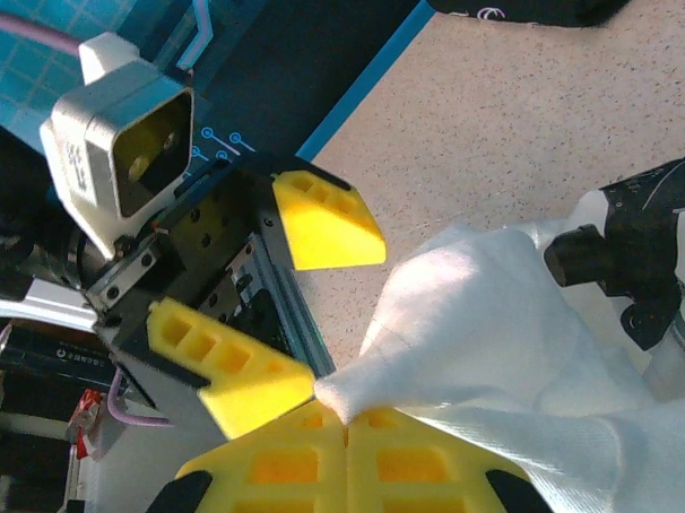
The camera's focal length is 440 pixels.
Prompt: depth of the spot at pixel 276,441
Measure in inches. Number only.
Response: 2.8

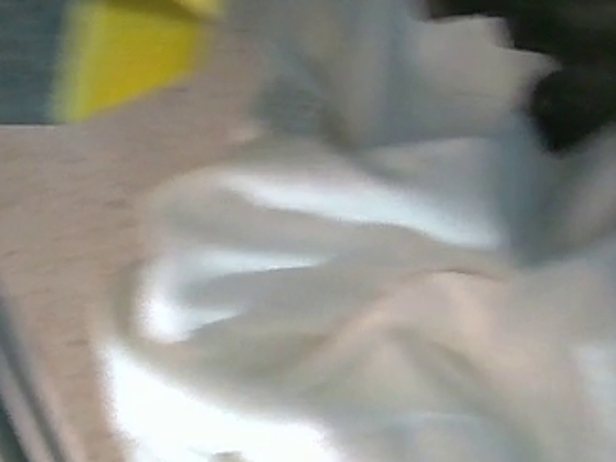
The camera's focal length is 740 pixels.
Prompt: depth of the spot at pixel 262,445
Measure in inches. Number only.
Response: 7.4

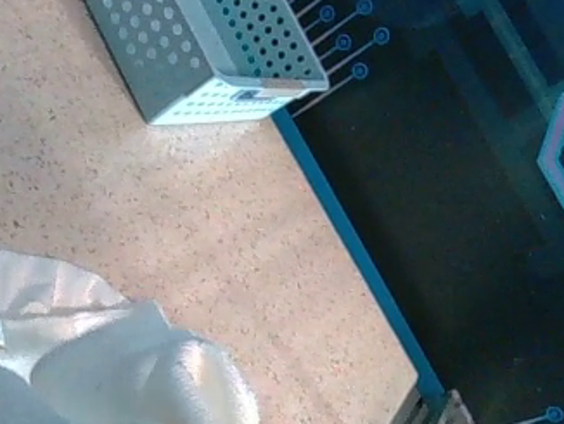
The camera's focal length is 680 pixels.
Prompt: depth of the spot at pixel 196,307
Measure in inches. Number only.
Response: 19.3

